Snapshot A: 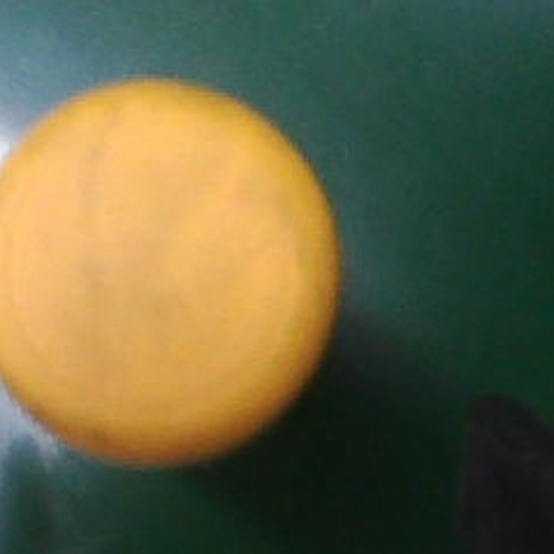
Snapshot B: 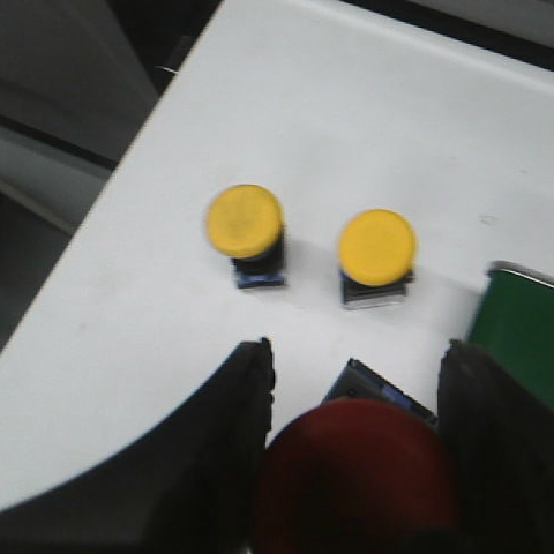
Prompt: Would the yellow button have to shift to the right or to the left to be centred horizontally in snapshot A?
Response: right

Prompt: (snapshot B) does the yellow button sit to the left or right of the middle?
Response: right

